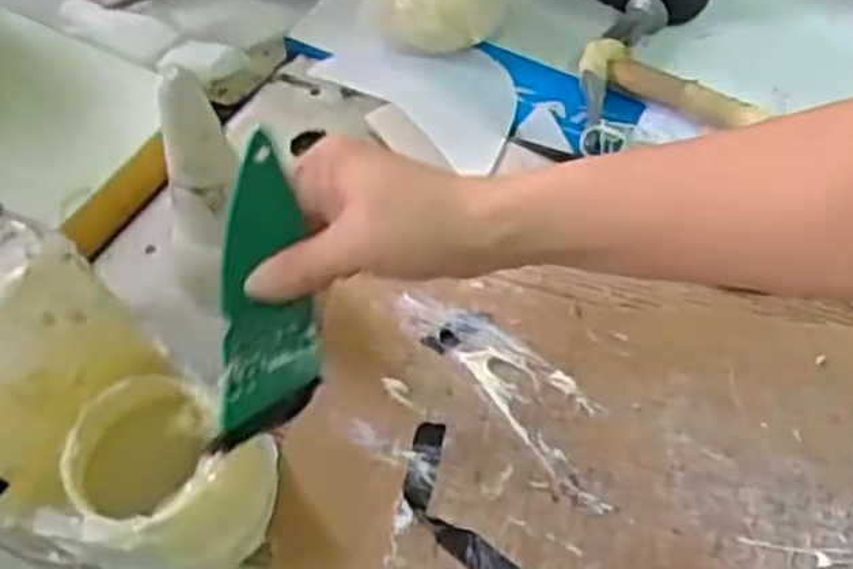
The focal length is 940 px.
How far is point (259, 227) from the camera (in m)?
0.389
